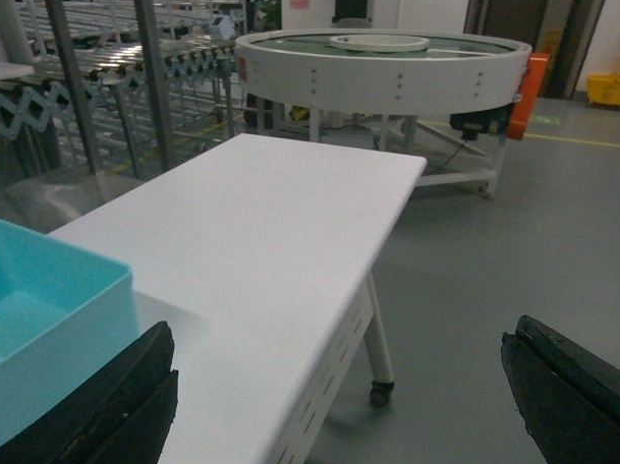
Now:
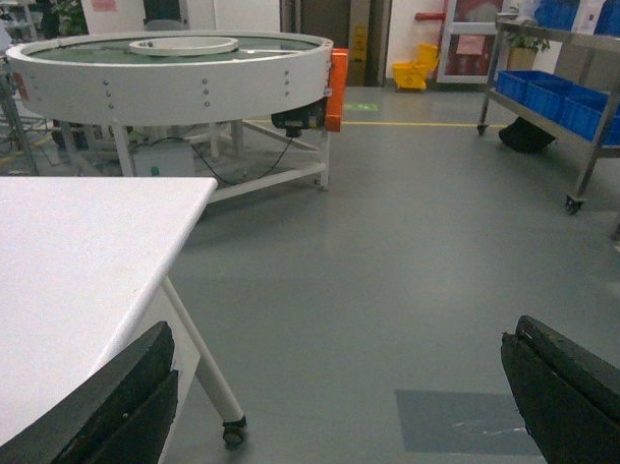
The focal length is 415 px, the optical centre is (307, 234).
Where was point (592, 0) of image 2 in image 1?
out of view
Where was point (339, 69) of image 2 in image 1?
[534, 75]
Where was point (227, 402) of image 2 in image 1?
[383, 364]
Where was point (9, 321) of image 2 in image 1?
[285, 233]
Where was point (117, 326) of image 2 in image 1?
[364, 252]
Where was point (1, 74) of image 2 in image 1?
[226, 59]
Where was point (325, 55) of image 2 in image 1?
[522, 59]
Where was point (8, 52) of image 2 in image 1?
[237, 41]
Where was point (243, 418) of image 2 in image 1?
[392, 383]
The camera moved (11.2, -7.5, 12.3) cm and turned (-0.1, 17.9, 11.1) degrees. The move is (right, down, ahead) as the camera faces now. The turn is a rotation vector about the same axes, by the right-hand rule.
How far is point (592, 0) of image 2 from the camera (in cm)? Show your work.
Same point in image 1: out of view, so can't triangulate
Estimated depth ≈ 227.0 cm
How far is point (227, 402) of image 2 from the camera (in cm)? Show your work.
Same point in image 1: (383, 364)
Lens distortion: small
Without the rotation = (383, 364) rotated by (0.1, -17.9, -11.1) degrees = (276, 357)
Shift in x = 276 − 227 = 49 px
Pixels from centre = 276 − 307 = -31 px
Depth = (focal length × move right − pixels from centre × move ahead) / shift = (415 × 11.2 − (-31) × 12.3) / 49 = (4648 − (-381.3)) / 49 = 5029.3 / 49 = 102.6 cm
